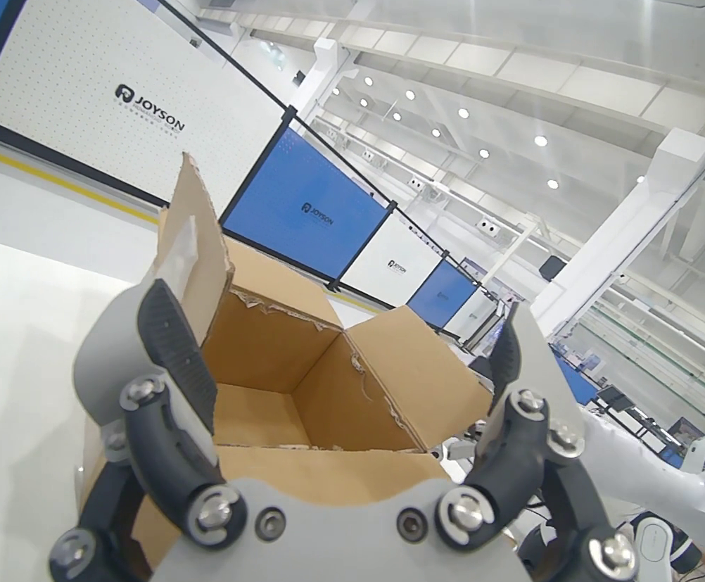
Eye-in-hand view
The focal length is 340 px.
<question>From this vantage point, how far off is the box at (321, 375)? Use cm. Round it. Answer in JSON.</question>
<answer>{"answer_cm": 54}</answer>
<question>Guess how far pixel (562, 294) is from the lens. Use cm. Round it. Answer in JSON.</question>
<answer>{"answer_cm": 506}</answer>
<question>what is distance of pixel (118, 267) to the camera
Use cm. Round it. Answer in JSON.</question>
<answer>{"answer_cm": 159}</answer>
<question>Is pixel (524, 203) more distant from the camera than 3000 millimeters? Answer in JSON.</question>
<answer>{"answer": true}</answer>
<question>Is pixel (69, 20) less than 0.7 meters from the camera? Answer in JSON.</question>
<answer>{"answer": false}</answer>
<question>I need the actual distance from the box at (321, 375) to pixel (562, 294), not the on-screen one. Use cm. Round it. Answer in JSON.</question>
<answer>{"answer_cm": 554}</answer>
